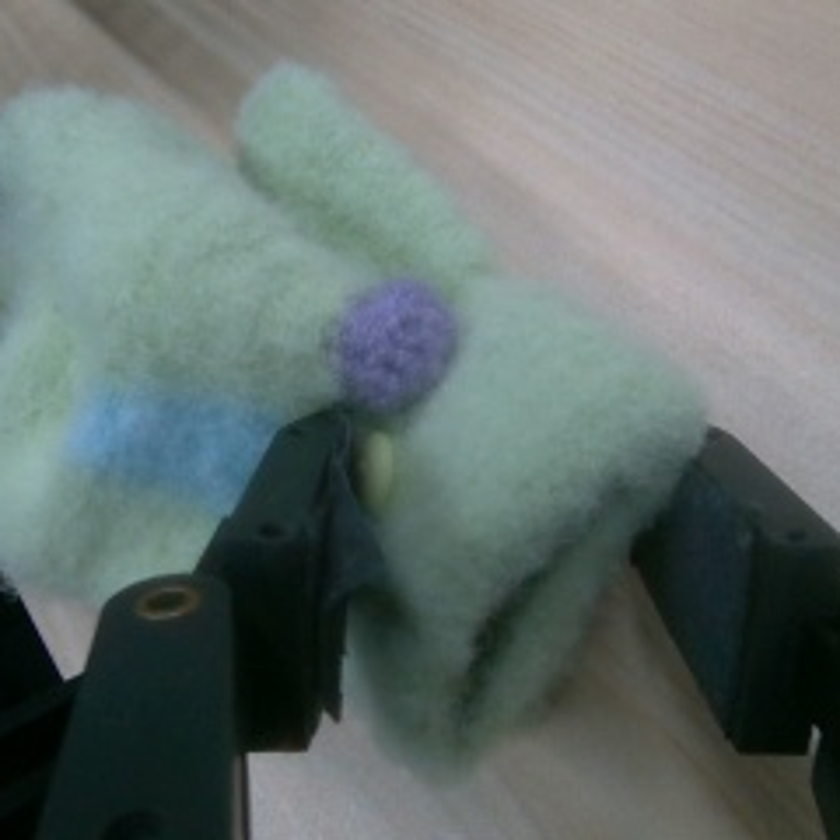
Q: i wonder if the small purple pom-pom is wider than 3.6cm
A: Nope.
